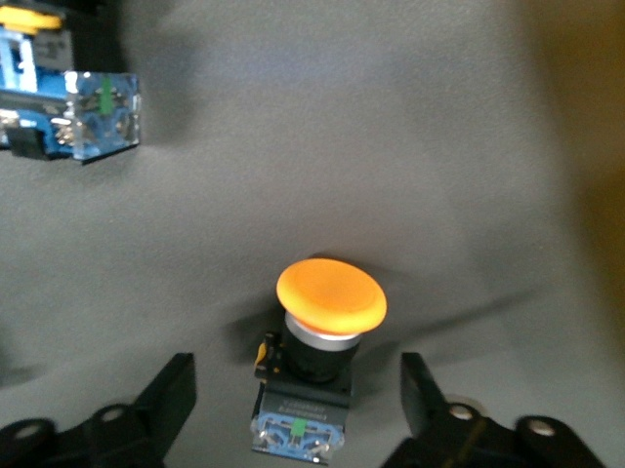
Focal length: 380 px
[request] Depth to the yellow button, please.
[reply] 12.7 cm.
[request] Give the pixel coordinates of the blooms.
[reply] Blooms not visible.
